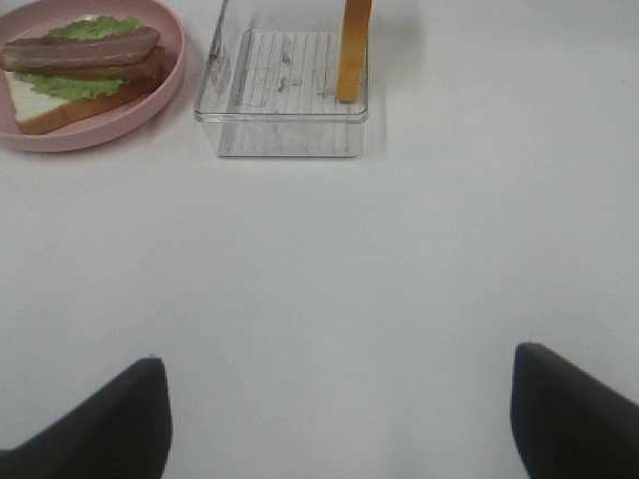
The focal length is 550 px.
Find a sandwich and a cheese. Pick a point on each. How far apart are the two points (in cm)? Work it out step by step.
Sandwich: pixel (91, 66), depth ≈ 46.1 cm
Cheese: pixel (356, 22), depth ≈ 41.9 cm
Gap in the image plane ≈ 21.8 cm
Depth gap = 46.1 − 41.9 = 4.2 cm
Distance = √(gap in the image plane² + depth gap²) = √(21.8² + 4.2²) = 22.2 cm
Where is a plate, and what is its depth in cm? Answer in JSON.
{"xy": [29, 21], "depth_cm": 53.6}
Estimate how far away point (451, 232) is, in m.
0.40
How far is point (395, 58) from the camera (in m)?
0.52
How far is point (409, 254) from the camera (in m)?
0.39
